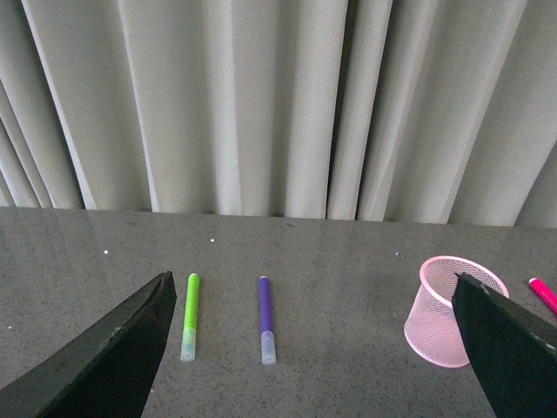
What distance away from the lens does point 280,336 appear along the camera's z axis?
42.6 centimetres

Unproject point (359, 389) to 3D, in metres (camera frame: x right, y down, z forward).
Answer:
(0.088, 0.189, 0.371)

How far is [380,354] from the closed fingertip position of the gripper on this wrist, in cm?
36.0

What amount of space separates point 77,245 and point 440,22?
662mm

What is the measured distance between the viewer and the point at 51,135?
580 millimetres

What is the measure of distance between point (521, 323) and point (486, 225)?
0.703m

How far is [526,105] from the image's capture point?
0.565 metres

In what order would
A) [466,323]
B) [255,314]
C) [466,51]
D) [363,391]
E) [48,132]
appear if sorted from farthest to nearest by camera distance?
[48,132] > [466,51] > [255,314] > [363,391] > [466,323]

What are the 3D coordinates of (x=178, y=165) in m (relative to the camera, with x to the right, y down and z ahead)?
(-0.179, -0.088, 0.623)

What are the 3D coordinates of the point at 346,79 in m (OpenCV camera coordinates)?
(0.107, -0.210, 0.541)

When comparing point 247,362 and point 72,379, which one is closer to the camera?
point 72,379

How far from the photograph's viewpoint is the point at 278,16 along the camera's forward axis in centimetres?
50.6

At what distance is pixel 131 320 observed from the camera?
76mm

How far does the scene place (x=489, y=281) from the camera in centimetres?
38.9

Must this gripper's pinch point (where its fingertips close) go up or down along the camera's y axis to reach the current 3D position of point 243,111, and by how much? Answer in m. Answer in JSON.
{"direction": "up", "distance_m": 0.184}

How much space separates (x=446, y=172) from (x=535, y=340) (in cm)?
60.6

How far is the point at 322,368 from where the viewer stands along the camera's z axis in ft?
1.284

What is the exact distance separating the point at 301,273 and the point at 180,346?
0.675 ft

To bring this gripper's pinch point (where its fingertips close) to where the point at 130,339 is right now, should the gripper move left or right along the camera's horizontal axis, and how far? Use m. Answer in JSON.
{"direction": "left", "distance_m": 0.041}

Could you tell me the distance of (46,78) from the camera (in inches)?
21.31

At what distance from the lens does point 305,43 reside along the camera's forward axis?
510 mm

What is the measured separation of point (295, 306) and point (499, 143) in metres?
0.469

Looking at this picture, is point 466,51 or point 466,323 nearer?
point 466,323

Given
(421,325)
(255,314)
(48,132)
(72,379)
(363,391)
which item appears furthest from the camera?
(48,132)

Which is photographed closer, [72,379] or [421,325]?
[72,379]

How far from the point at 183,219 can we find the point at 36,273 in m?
0.241

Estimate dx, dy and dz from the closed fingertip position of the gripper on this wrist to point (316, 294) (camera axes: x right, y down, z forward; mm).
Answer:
(45, 93, 389)
